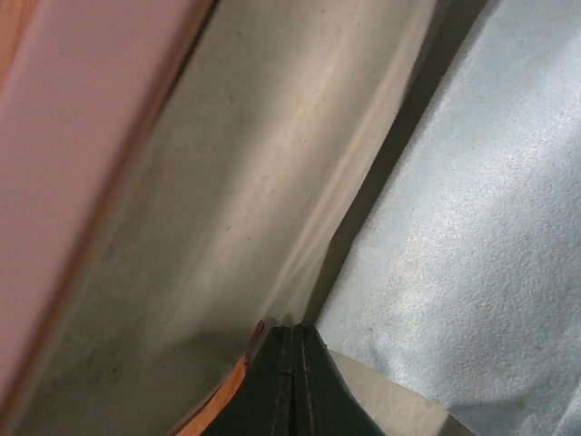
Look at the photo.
Q: Up or down, going by the wrist camera, to point the end effector at the blue-grey cloth at (455, 299)?
A: up
Q: distance left right from fingers to the blue-grey cloth at (455, 299)?
A: 4.0 centimetres to the right
